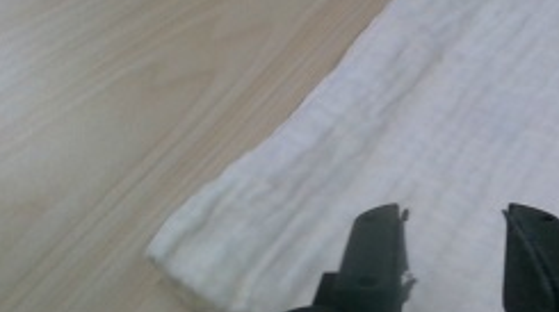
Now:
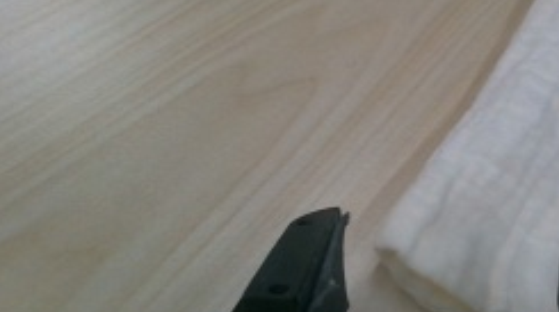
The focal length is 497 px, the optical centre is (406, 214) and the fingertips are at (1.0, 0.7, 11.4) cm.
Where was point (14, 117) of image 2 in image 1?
out of view
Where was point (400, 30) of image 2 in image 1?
[282, 31]
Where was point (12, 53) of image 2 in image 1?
out of view
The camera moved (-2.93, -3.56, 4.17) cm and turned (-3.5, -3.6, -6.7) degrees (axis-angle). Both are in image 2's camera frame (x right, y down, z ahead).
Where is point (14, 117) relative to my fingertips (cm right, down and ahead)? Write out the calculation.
Match in image 1: out of view, so can't triangulate
Estimated depth ≈ 14.1 cm
Right of the camera ≈ -11.3 cm
Down from the camera ≈ -2.8 cm
From the fingertips = (right, down, depth) - fingertips = (-11.3, -2.8, 14.1) - (1.0, 0.7, 11.4) = (-12.3, -3.5, 2.7) cm
Is that point where the fingertips would close? no
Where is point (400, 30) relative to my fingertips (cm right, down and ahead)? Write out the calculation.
Match in image 1: (282, 31)
Lens distortion: small
Corrected for the turn = (282, 31) rotated by (3.5, 3.6, 6.7) degrees = (336, -13)
Shift in x = 336 - 400 = -64 px
Pixels from centre = 336 - 406 = -70 px
Depth = (focal length · move right - pixels from centre · move ahead) / shift = (497 · (-2.93) - (-70) · 4.17) / (-64) = (-1456.21 - (-291.9)) / (-64) = -1164.31 / (-64) = 18.2 cm
Right of the camera = (x - centre x) · depth / focal length = (400 - 406) · 18.2 / 497 = -0.2 cm
Down from the camera = (y - centre y) · depth / focal length = (30 - 214) · 18.2 / 497 = -6.7 cm
From the fingertips = (right, down, depth) - fingertips = (-0.2, -6.7, 18.2) - (1.0, 0.7, 11.4) = (-1.2, -7.4, 6.8) cm
Is that point where the fingertips would close? no
